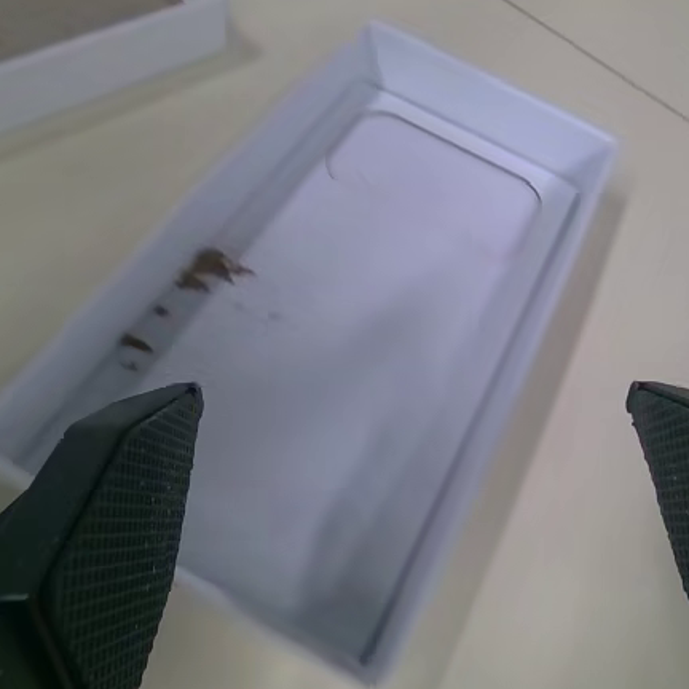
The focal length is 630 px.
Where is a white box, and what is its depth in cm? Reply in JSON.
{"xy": [407, 206], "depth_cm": 22.5}
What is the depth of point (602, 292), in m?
0.222
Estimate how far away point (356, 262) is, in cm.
20.7
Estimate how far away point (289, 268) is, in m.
0.201
